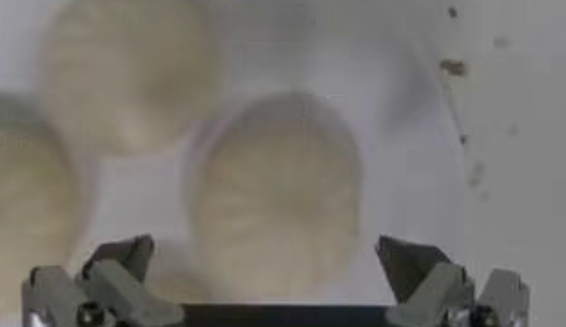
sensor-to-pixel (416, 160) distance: 301 millimetres
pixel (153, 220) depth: 284 millimetres
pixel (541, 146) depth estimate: 330 millimetres
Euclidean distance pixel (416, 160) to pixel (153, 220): 132 millimetres
